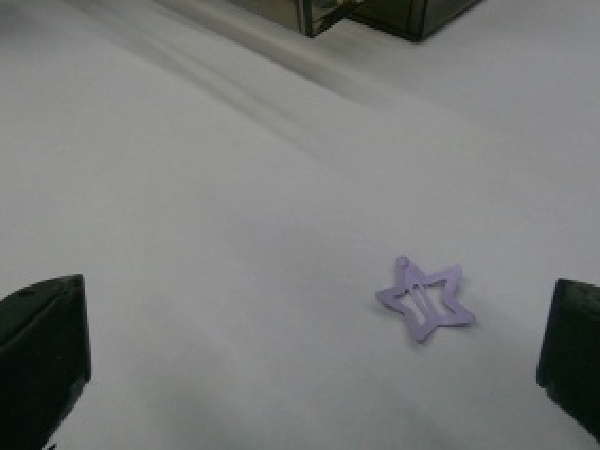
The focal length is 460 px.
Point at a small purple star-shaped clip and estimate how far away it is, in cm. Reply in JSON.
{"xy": [412, 281], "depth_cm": 14.7}
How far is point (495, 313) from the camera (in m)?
0.14
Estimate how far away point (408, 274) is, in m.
0.15
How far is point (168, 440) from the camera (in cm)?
12.5
